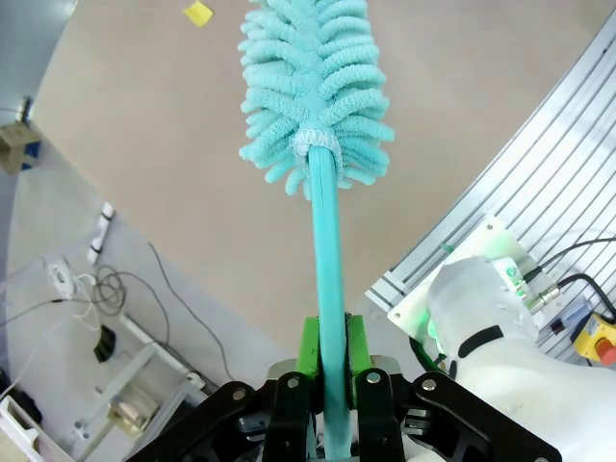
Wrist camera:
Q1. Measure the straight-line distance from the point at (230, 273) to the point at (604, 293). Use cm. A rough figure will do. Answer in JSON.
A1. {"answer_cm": 65}

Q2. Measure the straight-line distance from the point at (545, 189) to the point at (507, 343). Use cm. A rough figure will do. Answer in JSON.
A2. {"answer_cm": 28}

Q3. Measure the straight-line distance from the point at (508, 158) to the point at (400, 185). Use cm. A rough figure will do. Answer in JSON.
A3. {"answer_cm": 22}

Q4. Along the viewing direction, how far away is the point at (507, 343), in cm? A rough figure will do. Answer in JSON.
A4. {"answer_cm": 32}

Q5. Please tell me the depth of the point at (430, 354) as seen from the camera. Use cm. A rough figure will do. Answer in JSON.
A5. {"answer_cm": 55}

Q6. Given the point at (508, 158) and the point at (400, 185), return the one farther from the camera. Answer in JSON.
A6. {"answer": "point at (508, 158)"}

